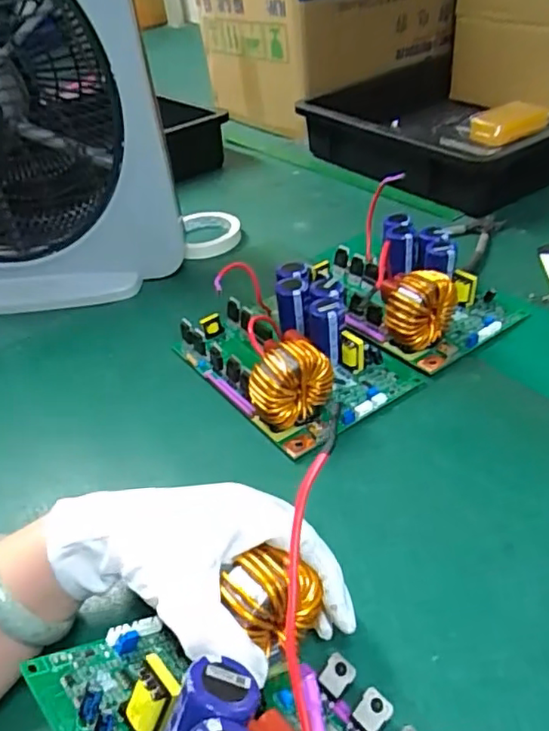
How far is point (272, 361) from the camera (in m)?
0.485
